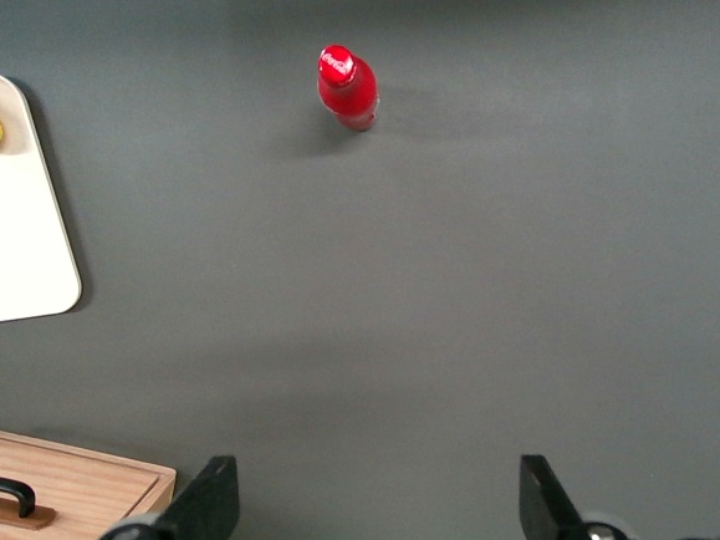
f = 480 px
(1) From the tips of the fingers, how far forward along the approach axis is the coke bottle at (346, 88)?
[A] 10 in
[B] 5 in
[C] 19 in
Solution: A
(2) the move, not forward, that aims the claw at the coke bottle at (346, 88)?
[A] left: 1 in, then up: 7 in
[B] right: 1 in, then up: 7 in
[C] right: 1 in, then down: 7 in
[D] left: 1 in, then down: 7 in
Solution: A
